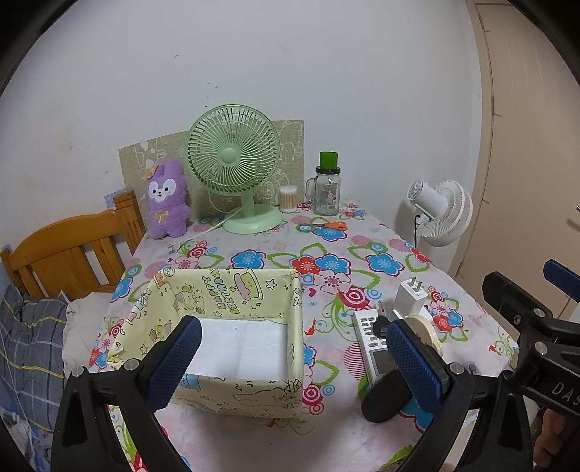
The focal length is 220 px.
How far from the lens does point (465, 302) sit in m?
0.323

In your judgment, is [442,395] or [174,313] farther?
[174,313]

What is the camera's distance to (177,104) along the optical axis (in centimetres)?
47.2

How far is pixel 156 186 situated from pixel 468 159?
143.1 cm

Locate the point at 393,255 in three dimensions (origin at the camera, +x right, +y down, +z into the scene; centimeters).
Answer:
(22.7, 0.3, 46.4)

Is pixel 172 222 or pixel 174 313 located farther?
pixel 172 222

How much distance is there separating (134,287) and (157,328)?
219 millimetres

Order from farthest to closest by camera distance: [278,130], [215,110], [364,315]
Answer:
[278,130], [215,110], [364,315]

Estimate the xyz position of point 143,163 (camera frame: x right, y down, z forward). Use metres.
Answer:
(-0.449, -0.273, 0.525)

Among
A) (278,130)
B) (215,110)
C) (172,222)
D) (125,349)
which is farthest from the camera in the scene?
(278,130)

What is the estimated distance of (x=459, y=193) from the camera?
649mm

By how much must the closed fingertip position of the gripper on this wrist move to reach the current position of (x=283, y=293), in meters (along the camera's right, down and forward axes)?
(-0.011, 0.017, 0.153)

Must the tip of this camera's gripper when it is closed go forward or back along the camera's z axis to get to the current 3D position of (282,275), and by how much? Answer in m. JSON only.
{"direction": "forward", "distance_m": 0.141}

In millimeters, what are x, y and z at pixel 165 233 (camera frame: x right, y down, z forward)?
(-358, -58, 555)

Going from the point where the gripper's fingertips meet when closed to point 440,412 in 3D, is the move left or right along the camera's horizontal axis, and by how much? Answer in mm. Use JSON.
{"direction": "right", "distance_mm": 48}

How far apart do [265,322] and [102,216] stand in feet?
2.103

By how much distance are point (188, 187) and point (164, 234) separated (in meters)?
0.164

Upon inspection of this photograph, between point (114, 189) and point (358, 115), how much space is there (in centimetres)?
84.8

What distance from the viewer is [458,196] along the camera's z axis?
65.0cm

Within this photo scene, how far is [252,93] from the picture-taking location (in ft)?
1.716

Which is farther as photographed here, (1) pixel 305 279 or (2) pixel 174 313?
(1) pixel 305 279

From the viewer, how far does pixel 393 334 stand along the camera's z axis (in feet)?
0.328

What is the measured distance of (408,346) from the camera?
0.082m

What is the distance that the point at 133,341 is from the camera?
0.188 metres

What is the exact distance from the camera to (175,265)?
450mm

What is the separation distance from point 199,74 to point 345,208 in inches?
24.66

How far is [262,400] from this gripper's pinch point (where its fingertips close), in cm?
9.5
